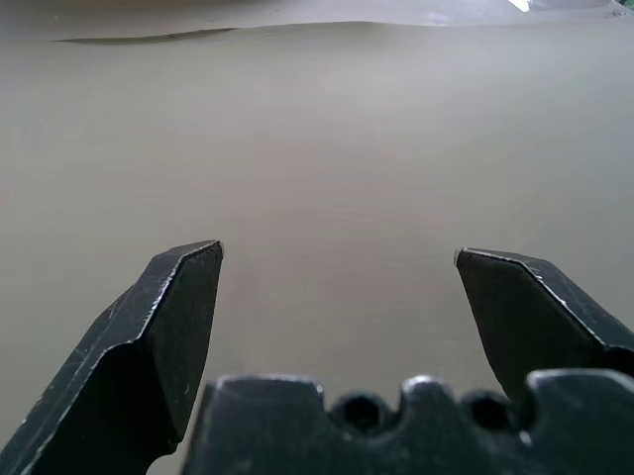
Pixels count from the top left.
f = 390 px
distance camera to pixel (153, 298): 65 mm
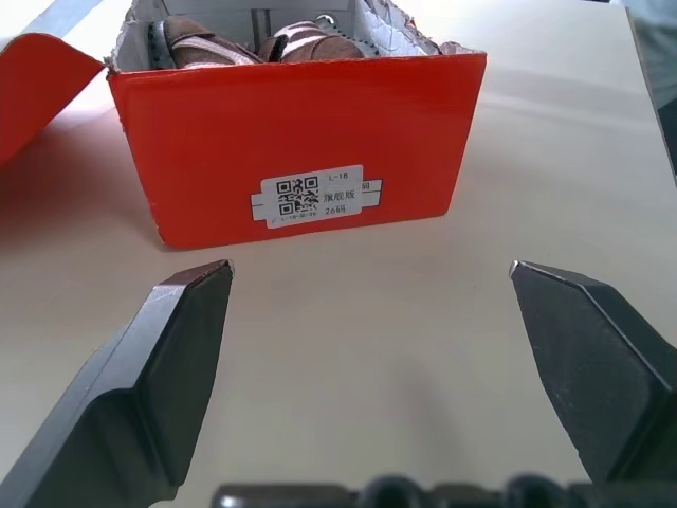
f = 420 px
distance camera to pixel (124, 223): 193 mm
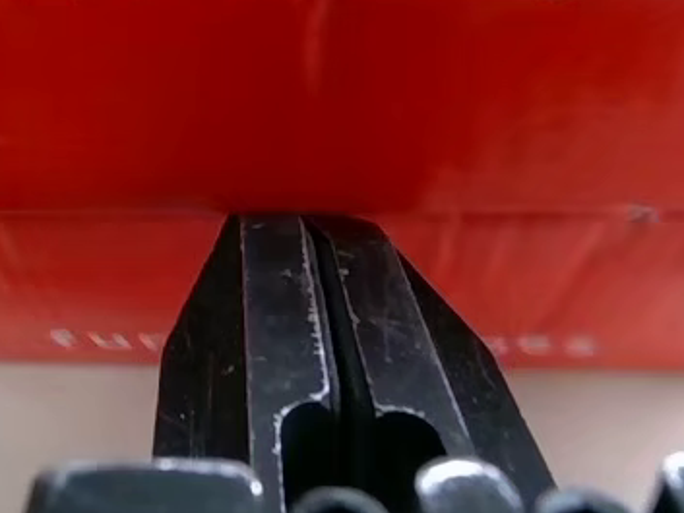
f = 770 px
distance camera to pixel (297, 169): 78 mm
